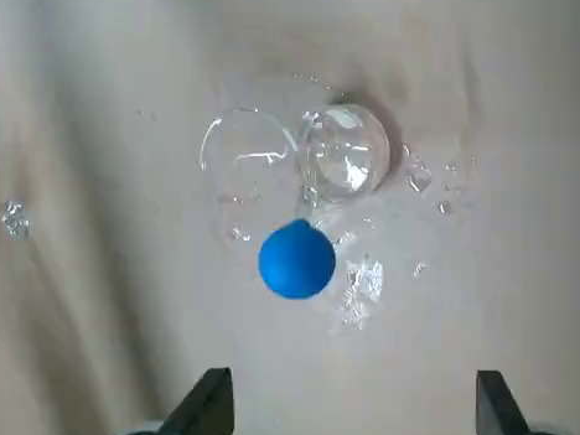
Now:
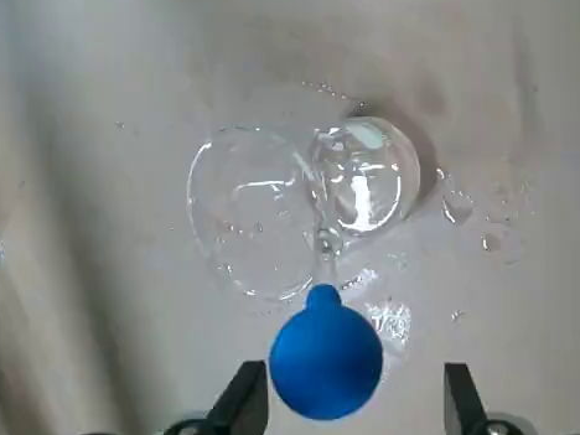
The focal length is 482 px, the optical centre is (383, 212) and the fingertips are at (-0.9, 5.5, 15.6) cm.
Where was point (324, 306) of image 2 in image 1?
[296, 226]
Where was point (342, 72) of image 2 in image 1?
[326, 67]
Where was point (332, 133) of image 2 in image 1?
[317, 116]
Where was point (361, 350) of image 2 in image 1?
[320, 255]
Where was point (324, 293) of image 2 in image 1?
[298, 221]
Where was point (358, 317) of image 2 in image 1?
[319, 231]
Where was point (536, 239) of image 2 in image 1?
[481, 203]
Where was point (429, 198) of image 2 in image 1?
[397, 171]
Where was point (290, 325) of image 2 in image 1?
[271, 238]
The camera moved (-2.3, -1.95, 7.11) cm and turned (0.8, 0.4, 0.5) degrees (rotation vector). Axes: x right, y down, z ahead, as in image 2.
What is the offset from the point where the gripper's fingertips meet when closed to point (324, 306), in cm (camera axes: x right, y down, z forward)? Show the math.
Match in image 1: (296, 226)
Lens distortion: small
Without the rotation = (296, 226) rotated by (-0.8, -0.4, -0.5) degrees = (293, 234)
Shift in y = 234 - 306 = -72 px
Pixels from centre = 234 - 212 = 22 px
Depth = (focal length · move down - pixels from centre · move ahead) / shift = (482 · (-1.95) - 22 · 7.11) / (-72) = (-939.9 - 156.42) / (-72) = -1096.32 / (-72) = 15.2 cm
Right of the camera = (x - centre x) · depth / focal length = (324 - 383) · 15.2 / 482 = -1.9 cm
Down from the camera = (y - centre y) · depth / focal length = (306 - 212) · 15.2 / 482 = 3.0 cm
From the fingertips = (right, down, depth) - fingertips = (-1.9, 3.0, 15.2) - (-0.9, 5.5, 15.6) = (-1.0, -2.5, -0.4) cm
If I closed now, would that point be between the fingertips? no
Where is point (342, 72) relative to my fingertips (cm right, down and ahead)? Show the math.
Match in image 1: (326, 67)
Lens distortion: small
Without the rotation = (326, 67) rotated by (-0.8, -0.4, -0.5) degrees = (322, 75)
Shift in x = 322 - 342 = -20 px
Pixels from centre = 322 - 383 = -61 px
Depth = (focal length · move right - pixels from centre · move ahead) / shift = (482 · (-2.3) - (-61) · 7.11) / (-20) = (-1108.6 - (-433.71)) / (-20) = -674.89 / (-20) = 33.7 cm
Right of the camera = (x - centre x) · depth / focal length = (342 - 383) · 33.7 / 482 = -2.9 cm
Down from the camera = (y - centre y) · depth / focal length = (72 - 212) · 33.7 / 482 = -9.8 cm
From the fingertips = (right, down, depth) - fingertips = (-2.9, -9.8, 33.7) - (-0.9, 5.5, 15.6) = (-2.0, -15.3, 18.1) cm
If I closed now, would that point be between the fingertips? no
